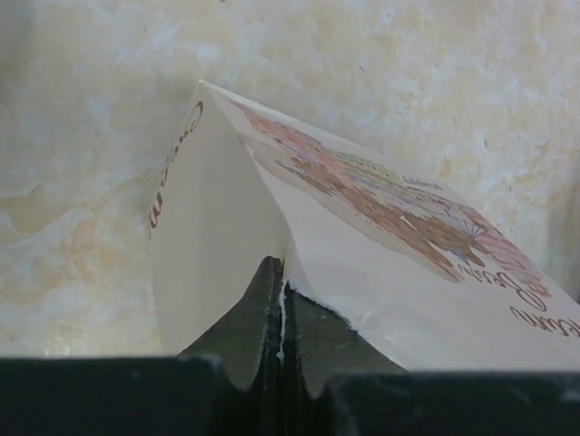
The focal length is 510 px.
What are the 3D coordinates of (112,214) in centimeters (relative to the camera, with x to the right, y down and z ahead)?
(-12.2, -0.3, 34.4)

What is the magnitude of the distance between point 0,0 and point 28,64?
4.2 centimetres

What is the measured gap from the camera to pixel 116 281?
347 mm

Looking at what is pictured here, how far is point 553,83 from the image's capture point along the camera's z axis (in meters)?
0.535

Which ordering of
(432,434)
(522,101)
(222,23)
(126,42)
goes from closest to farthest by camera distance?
(432,434)
(126,42)
(222,23)
(522,101)

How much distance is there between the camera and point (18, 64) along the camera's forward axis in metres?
0.313

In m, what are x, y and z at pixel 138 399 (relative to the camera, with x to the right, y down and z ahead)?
(-0.010, 0.011, 0.032)

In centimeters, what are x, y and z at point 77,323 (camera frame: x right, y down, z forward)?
(-14.3, 7.0, 33.7)

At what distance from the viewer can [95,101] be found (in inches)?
13.18

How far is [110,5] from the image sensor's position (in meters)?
0.336

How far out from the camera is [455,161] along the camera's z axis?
1.570 ft

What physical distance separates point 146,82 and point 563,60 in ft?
1.467

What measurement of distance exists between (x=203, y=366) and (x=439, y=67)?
0.479 m

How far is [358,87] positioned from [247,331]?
0.368 metres

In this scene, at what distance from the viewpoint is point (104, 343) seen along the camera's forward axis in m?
0.346

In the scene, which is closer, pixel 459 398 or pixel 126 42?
pixel 459 398

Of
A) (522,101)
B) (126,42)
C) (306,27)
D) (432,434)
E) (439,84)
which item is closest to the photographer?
(432,434)

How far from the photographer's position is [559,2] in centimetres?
53.5

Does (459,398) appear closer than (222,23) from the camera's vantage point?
Yes

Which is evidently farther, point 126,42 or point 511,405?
point 126,42

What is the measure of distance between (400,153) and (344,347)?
385 mm

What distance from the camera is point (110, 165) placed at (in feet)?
1.121

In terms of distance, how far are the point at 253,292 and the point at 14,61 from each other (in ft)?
0.932
